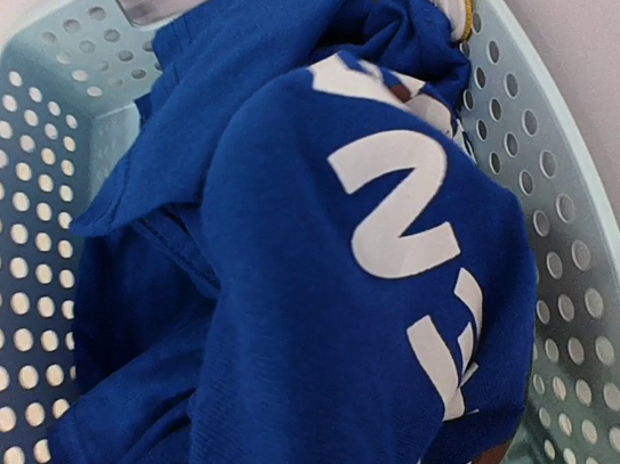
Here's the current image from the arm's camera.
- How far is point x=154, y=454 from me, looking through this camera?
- 9.4 cm.
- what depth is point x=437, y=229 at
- 7.8 cm.
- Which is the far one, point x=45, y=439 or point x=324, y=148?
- Point x=45, y=439.
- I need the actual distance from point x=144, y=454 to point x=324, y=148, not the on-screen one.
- 10.4 cm.
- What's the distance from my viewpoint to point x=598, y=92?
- 16.4 cm.
